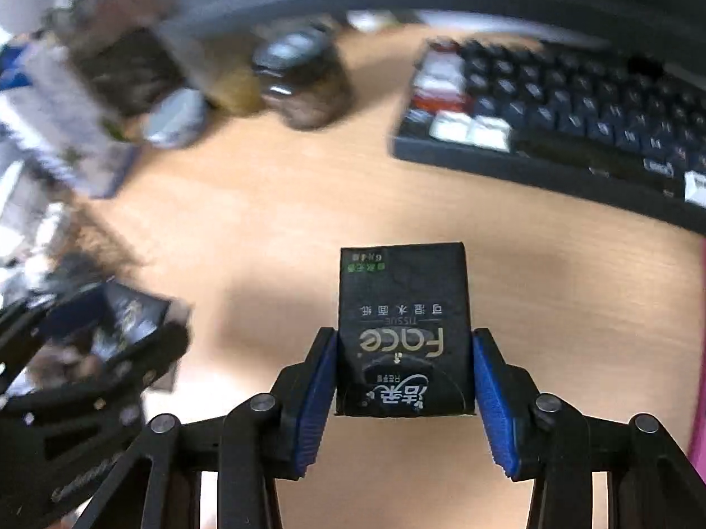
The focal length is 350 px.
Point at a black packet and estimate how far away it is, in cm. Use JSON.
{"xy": [407, 362], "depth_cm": 10.7}
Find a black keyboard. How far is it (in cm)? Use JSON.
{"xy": [603, 127], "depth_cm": 17.5}
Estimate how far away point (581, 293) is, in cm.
16.7
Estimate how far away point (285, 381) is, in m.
0.09
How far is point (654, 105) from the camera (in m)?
0.17
